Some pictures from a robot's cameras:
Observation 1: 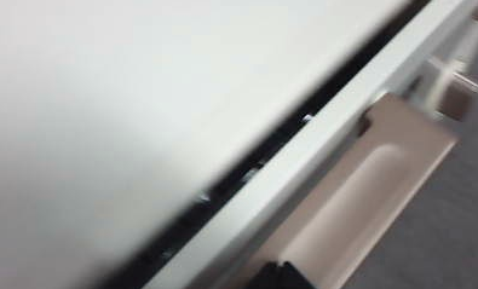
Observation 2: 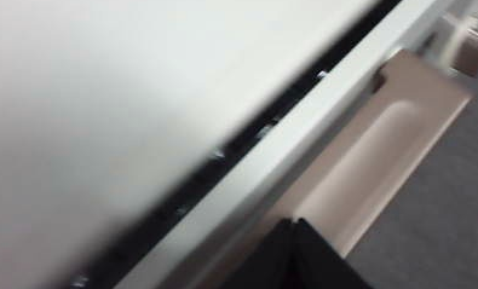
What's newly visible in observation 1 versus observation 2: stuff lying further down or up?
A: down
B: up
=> B
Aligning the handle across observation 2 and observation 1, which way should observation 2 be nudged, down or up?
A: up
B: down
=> B
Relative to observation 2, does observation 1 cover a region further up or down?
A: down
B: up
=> B
